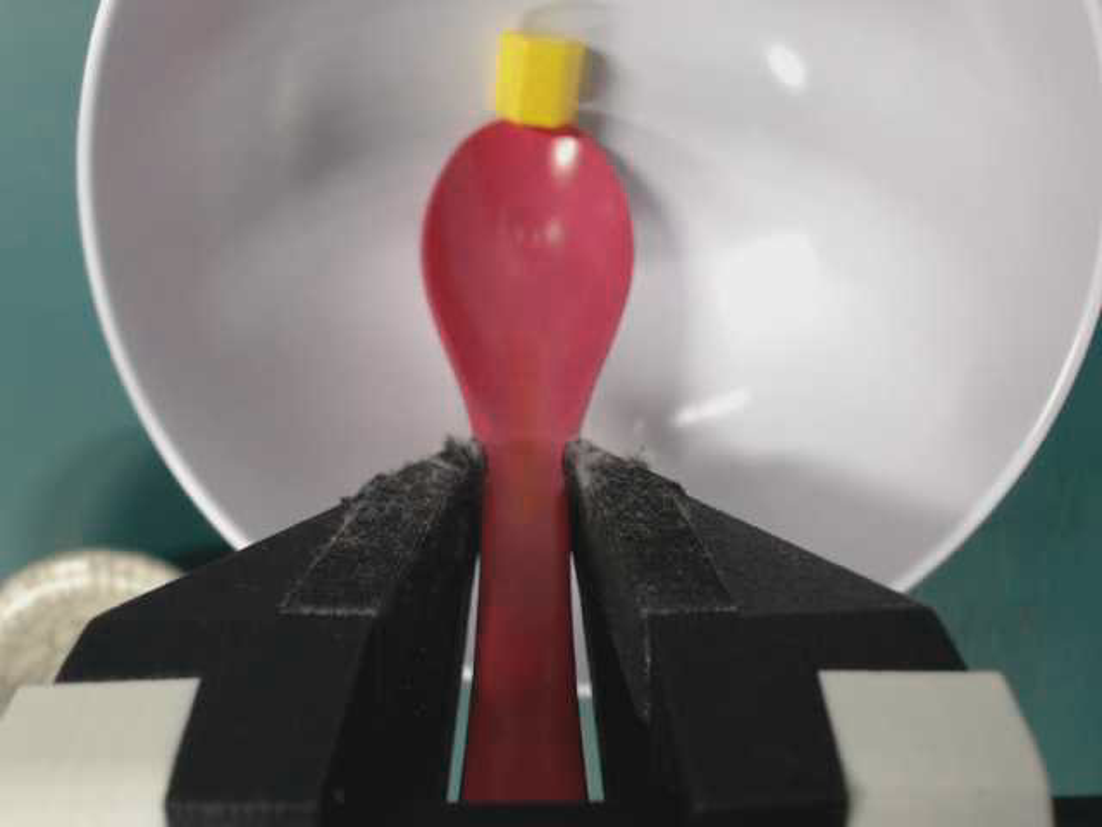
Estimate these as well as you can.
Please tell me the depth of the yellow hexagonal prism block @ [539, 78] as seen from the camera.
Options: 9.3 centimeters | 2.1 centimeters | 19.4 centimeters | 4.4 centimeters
19.4 centimeters

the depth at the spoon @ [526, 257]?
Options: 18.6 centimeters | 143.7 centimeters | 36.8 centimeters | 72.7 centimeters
18.6 centimeters

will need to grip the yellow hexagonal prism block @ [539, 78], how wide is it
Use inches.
0.6 inches.

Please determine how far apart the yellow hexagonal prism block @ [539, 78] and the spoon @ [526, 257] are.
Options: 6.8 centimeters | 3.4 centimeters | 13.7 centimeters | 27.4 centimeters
3.4 centimeters

